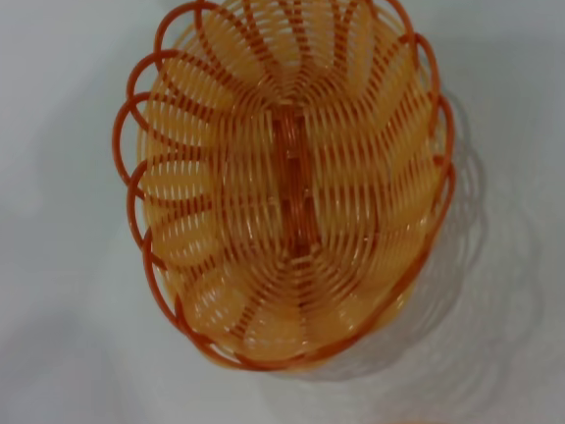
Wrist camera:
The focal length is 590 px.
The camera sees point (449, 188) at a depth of 26.6 centimeters.
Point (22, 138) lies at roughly 34.3 centimeters from the camera.
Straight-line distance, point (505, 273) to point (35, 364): 21.8 centimeters.
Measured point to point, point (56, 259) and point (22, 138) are 8.2 centimeters apart.
